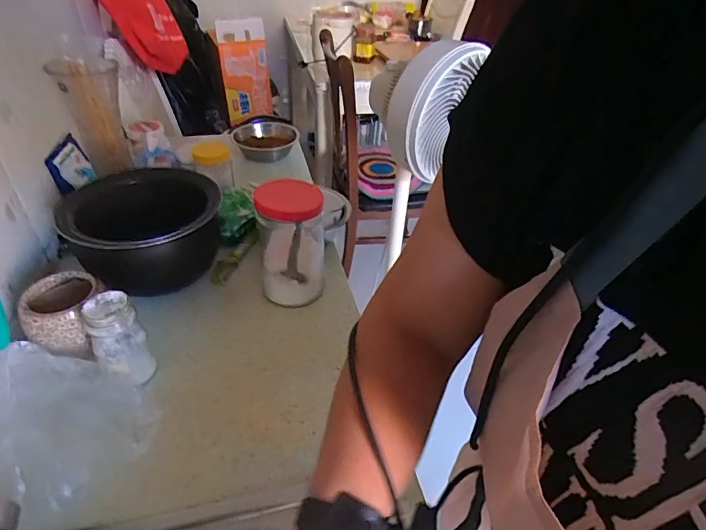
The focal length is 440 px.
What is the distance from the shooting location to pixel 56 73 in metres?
0.774

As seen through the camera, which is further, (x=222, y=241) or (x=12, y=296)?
(x=222, y=241)

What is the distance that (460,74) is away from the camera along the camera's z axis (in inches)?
32.33

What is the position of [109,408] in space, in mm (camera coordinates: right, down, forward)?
(-280, 165, 507)

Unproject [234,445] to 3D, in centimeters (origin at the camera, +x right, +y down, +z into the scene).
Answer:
(-13.7, 20.8, 50.8)

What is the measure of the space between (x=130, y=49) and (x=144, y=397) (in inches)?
43.39

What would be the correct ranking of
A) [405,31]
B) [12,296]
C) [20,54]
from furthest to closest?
[405,31] → [20,54] → [12,296]

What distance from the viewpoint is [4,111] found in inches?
25.13

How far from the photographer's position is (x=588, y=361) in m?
0.217

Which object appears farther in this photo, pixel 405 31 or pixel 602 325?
pixel 405 31

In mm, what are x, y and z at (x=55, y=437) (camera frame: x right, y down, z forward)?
(-310, 180, 460)

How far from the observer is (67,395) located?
50.4 cm

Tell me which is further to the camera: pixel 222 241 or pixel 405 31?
pixel 405 31

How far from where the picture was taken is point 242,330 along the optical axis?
2.134 feet

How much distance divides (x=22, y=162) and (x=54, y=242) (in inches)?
5.14

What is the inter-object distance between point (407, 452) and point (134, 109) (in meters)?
1.206

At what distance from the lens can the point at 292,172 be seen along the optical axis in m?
1.107

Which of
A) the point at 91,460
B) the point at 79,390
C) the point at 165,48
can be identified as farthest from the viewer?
the point at 165,48

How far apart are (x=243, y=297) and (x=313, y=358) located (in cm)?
16.6

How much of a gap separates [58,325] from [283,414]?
291 millimetres

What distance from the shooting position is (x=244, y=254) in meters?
0.772

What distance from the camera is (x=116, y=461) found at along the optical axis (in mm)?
472

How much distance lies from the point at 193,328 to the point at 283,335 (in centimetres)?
13.2
